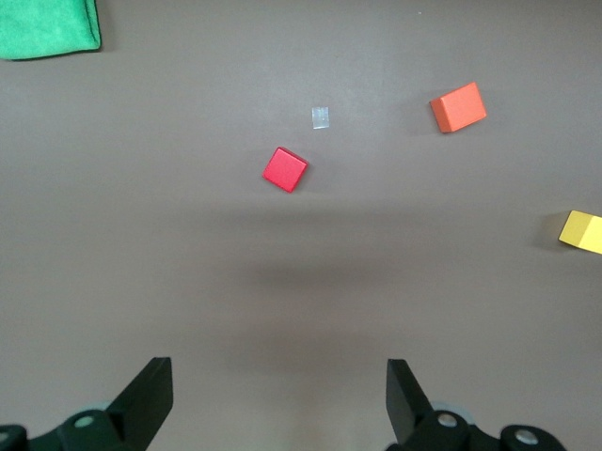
### Say the yellow cube at (581, 232) is blown rightward. Does it drift toward the edge or the middle of the image?
the edge

### Which sideways nudge to the red block at (285, 169) is the risky one with the yellow cube at (581, 232) nearby, right or left from the camera's view?
right

